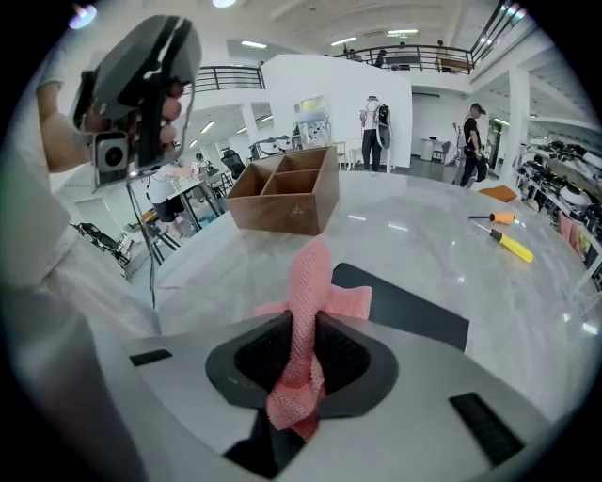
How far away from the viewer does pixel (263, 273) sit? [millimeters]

The camera is 192 mm from pixel (263, 273).

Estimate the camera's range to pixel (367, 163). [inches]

Maybe 98 in.

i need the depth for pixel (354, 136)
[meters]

Approximately 2.83 m.

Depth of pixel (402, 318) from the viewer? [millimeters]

About 101 mm.

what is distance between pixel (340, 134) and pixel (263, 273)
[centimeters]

It's about 393 cm.

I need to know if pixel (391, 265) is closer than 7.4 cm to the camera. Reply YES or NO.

NO

